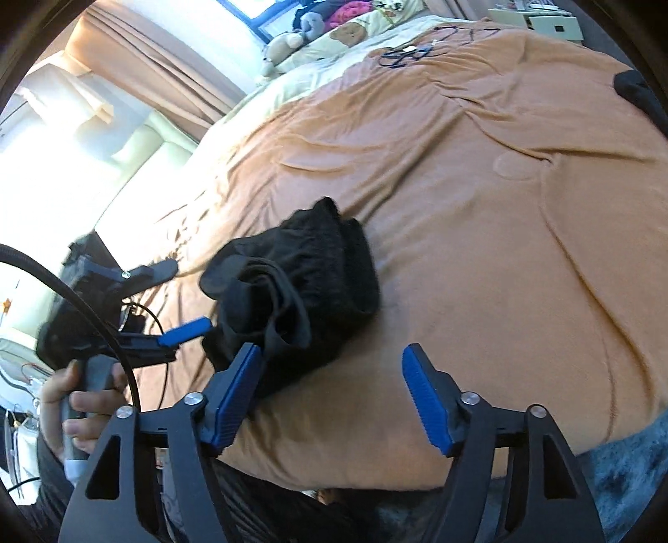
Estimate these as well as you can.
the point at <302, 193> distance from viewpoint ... 42 cm
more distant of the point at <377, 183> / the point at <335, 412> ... the point at <377, 183>
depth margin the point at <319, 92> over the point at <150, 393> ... 29 cm
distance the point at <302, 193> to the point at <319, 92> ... 55 cm
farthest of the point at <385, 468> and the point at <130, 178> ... the point at <130, 178>
